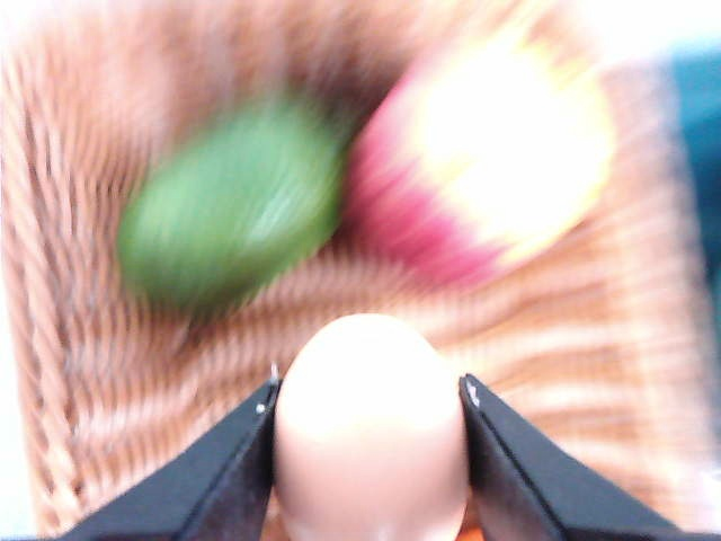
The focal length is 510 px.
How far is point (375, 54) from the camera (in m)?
0.189
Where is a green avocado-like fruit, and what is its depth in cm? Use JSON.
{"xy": [243, 203], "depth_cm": 15.1}
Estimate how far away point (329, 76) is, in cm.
19.4
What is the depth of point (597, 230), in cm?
17.5
